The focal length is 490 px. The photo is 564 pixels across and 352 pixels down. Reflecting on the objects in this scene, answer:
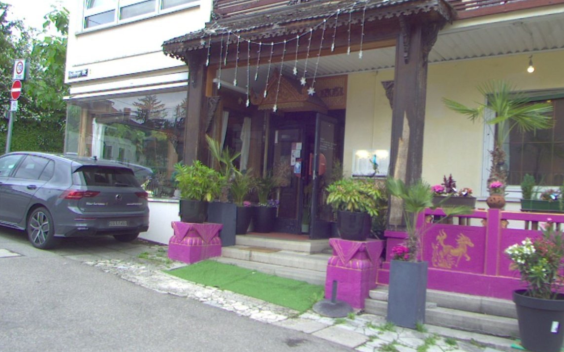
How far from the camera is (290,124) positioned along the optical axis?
385 inches

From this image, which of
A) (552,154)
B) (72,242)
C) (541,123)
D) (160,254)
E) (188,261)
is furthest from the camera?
(552,154)

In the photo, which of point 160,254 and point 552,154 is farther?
point 552,154

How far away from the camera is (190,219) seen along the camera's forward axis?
7.84 metres

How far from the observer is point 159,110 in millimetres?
10158

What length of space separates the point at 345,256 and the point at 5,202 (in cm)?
579

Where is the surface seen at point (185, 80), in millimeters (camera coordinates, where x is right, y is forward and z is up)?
(-1776, 9365, 1706)

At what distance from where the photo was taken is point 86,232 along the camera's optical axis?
25.2 ft

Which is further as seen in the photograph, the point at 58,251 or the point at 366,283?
the point at 58,251

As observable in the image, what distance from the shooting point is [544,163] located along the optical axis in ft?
33.7

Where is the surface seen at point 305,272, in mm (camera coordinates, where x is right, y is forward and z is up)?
(355, 7062, -1358)

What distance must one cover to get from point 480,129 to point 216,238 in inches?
181

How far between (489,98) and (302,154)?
16.6 ft

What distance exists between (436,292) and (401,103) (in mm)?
2386

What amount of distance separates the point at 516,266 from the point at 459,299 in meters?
0.97

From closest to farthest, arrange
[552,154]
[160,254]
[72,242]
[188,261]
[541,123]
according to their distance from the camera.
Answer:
[541,123] < [188,261] < [160,254] < [72,242] < [552,154]

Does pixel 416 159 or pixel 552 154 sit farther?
pixel 552 154

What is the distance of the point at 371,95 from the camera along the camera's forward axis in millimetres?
8611

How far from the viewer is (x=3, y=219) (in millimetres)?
8320

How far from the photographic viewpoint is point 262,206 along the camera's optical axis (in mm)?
9239

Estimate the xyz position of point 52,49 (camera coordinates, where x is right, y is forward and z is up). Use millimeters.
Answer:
(-6281, 14149, 3335)

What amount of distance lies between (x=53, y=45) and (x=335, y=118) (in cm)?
1153

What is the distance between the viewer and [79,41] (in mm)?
11552
